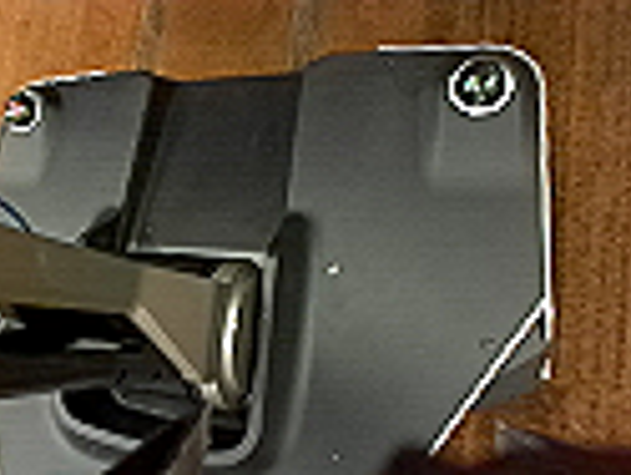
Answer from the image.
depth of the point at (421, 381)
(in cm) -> 36.4 cm
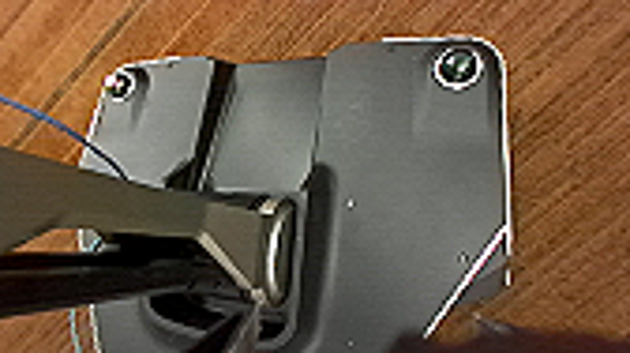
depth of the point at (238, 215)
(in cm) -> 33.5 cm
